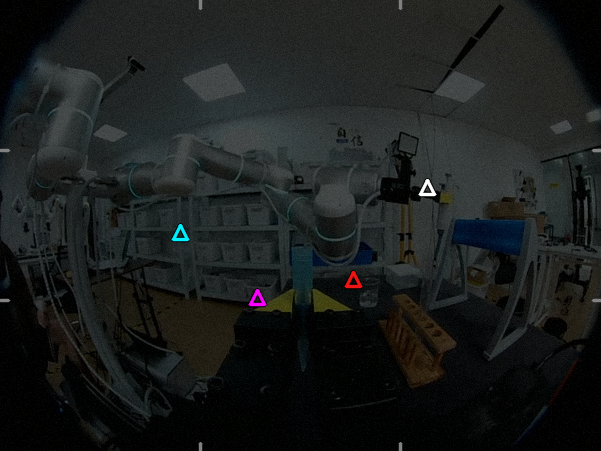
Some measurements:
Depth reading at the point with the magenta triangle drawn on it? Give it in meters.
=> About 1.95 metres from the camera.
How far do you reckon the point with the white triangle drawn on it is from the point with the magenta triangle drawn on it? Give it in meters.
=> About 2.63 metres.
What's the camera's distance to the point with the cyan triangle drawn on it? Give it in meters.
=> Around 2.15 metres.
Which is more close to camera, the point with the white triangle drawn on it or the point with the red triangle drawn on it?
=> The point with the red triangle drawn on it is closest.
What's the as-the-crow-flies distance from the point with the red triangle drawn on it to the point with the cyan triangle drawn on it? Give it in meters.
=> I'd say 2.21 metres.
